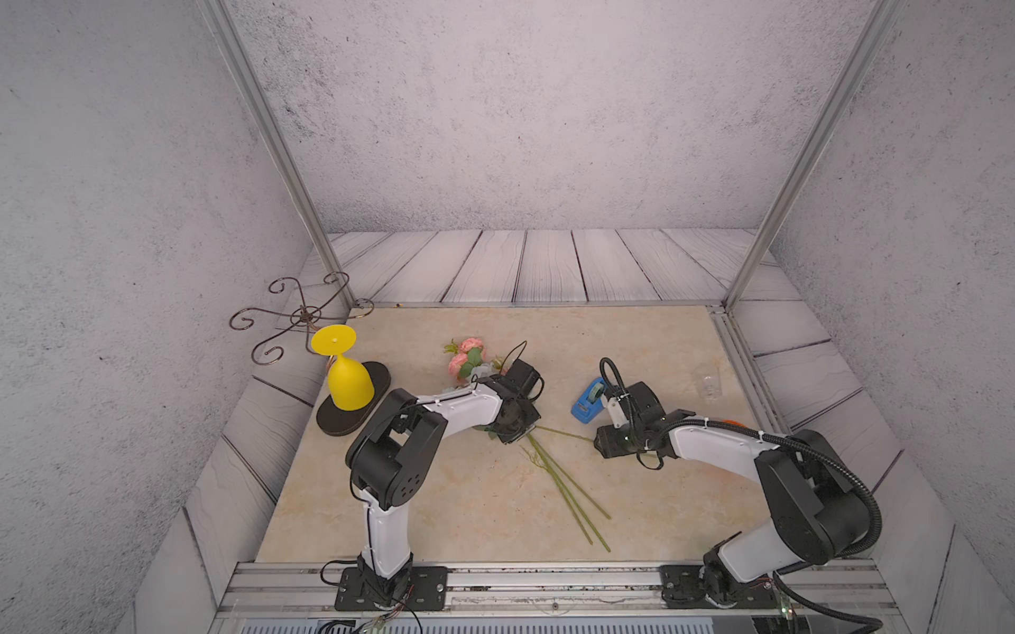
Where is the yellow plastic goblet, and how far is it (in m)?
(349, 384), 0.770 m
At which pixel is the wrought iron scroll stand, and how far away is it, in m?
(306, 315), 0.774 m
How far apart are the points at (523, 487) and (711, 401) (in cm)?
52.1
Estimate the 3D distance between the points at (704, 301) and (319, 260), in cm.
116.1
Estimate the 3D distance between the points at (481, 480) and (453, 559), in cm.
16.1
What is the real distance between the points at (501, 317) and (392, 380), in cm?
36.3
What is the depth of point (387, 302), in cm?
127.4
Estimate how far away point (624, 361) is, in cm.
110.9
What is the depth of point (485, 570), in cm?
78.0
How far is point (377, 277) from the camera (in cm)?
119.9
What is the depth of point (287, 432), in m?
0.94
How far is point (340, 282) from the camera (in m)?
1.18
